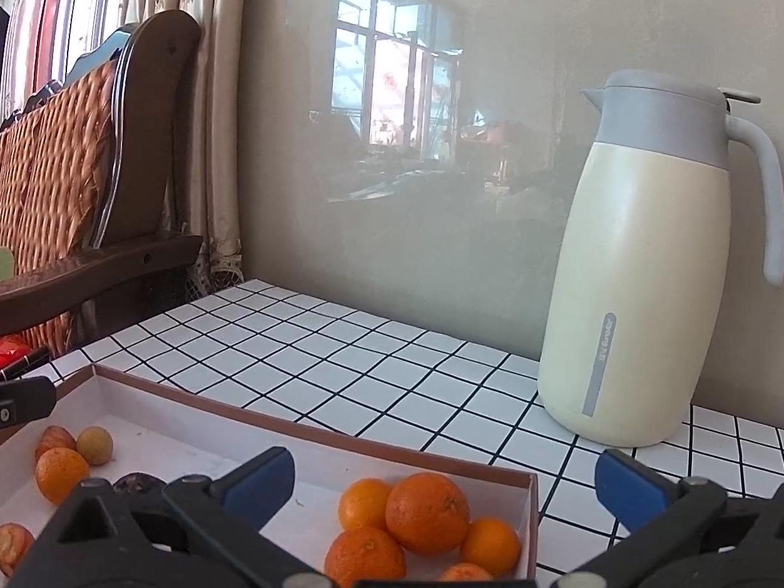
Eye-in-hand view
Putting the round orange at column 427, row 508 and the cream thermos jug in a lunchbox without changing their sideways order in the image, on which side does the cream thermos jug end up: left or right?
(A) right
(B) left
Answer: (A) right
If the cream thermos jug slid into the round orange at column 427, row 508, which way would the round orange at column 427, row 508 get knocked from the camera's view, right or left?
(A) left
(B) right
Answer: (A) left
